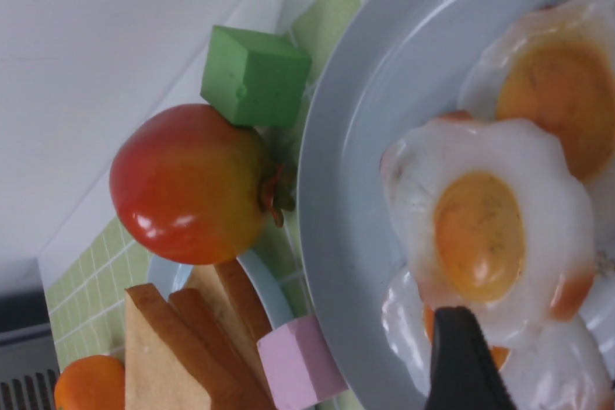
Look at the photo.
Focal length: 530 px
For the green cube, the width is 4.7 cm.
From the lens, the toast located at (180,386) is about 27.2 cm away.
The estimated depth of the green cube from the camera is 23.2 cm.
